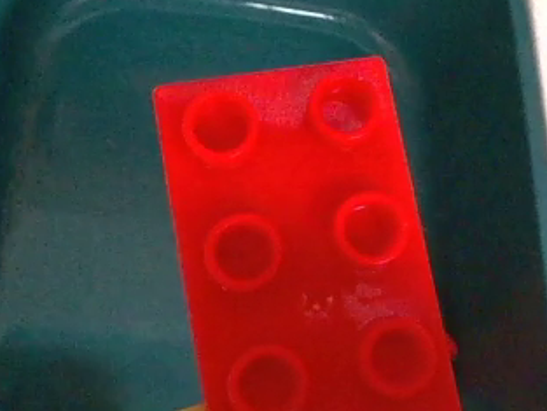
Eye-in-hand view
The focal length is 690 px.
Prompt: what depth is pixel (427, 366) at
A. 71 millimetres
B. 33 millimetres
Response: A.

Prompt: Please tell me the depth of pixel (525, 62) as seen from the camera.
A. 391 millimetres
B. 193 millimetres
Response: B.

Prompt: Guess how far pixel (540, 46) is from the lens.
A. 196 millimetres
B. 89 millimetres
C. 132 millimetres
Response: A.

Prompt: What depth does the camera see pixel (102, 156) at?
A. 59 millimetres
B. 231 millimetres
C. 117 millimetres
Response: B.

Prompt: Please report the distance between the lens and pixel (364, 292).
A. 36 millimetres
B. 147 millimetres
C. 73 millimetres
Response: C.

